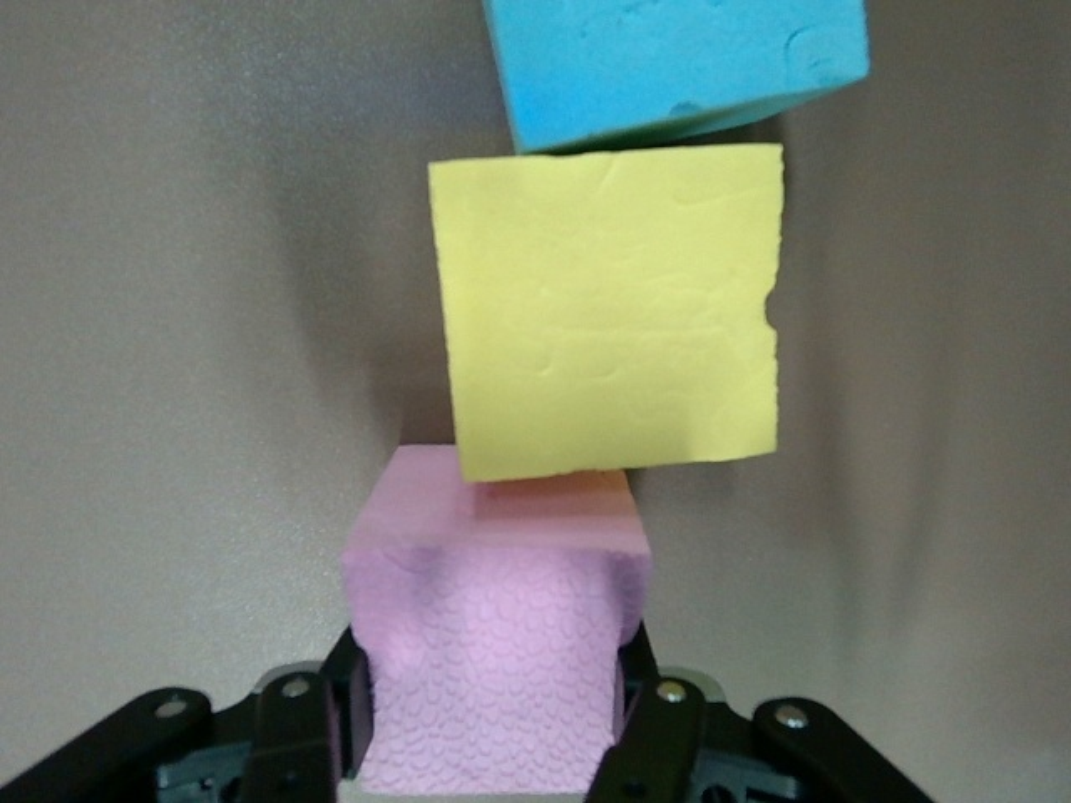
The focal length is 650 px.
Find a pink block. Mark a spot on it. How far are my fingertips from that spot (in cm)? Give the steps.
Where the fingertips would meet: at (500, 653), depth ≈ 16.4 cm
Pink block: at (496, 594), depth ≈ 12.5 cm
Ahead = object depth − fingertip depth = 12.5 − 16.4 = -3.9 cm
Right of the fingertips ≈ 0.2 cm
Down from the fingertips ≈ -2.6 cm
Distance = √(ahead² + right² + down²) = √((-3.9)² + 0.2² + (-2.6)²) = 4.7 cm
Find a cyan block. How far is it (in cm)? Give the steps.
Position in the image: (596, 74)
Edge pixels: (501, 76), (864, 76)
Apparent size = 864 − 501 = 363 px
True size ≈ 6.3 cm
Distance = focal length × true size ÷ apparent size = 650 × 6.3 ÷ 363 = 11.3 cm
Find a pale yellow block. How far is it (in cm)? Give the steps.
Position in the image: (608, 276)
Edge pixels: (446, 321), (764, 303)
Apparent size = √((764 − 446)² + (321 − 303)²) = 319 px
True size ≈ 6.0 cm
Distance = focal length × true size ÷ apparent size = 650 × 6.0 ÷ 319 = 12.2 cm
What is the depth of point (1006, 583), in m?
0.218
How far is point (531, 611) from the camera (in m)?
0.127
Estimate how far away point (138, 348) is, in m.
0.164
